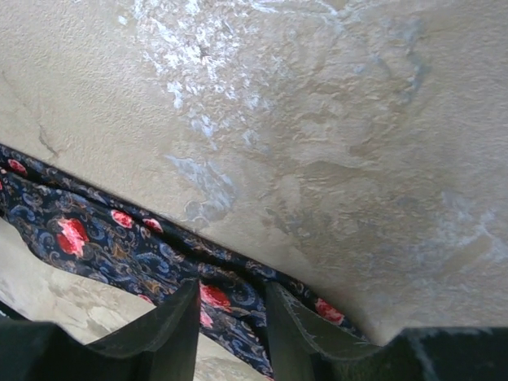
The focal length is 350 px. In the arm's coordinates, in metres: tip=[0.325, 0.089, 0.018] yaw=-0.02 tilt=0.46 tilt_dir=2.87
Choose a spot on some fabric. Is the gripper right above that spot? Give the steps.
Fabric: pixel (97, 236)
Where the gripper would land: (238, 274)
Gap right in the picture ≈ -0.079 m
Gap up in the picture ≈ -0.008 m (as if seen from straight overhead; perspective puts the point's pixel above the landing spot)
Picture right, in the arm's axes = (cos(yaw), sin(yaw)) = (cos(-0.02), sin(-0.02)) = (1.000, -0.020)
Picture up, in the arm's axes = (-sin(yaw), cos(yaw)) = (0.020, 1.000)
Move = gap right × picture right + gap up × picture up = -0.079 × (1.000, -0.020) + (-0.008) × (0.020, 1.000) = (-0.079, -0.006) m
New position = tip + move = (0.325, 0.089) + (-0.079, -0.006) = (0.246, 0.083) m
Length of the move = √((-0.079)² + (-0.006)²) = 0.079 m
Lined up (within 0.02 m)? 0.079 ≥ 0.02, so no
